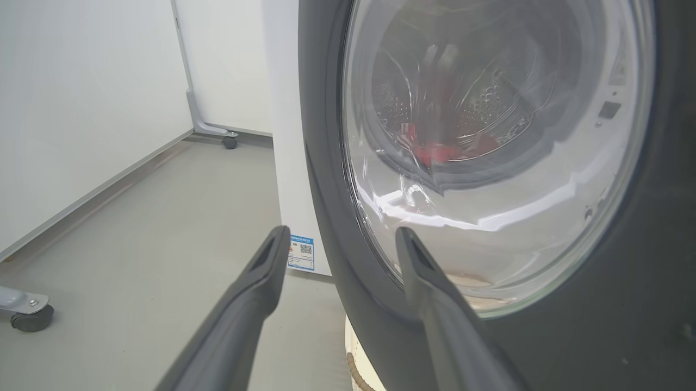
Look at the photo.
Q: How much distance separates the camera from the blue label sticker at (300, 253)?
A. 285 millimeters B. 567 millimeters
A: B
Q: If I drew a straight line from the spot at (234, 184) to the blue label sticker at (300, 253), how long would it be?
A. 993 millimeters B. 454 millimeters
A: B
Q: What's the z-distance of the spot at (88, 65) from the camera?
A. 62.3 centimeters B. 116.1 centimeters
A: A
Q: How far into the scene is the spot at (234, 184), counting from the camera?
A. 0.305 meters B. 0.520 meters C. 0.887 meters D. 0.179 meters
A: C
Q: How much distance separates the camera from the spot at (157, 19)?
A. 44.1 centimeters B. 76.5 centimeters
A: B
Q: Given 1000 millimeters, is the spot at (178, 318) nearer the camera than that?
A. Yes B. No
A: A
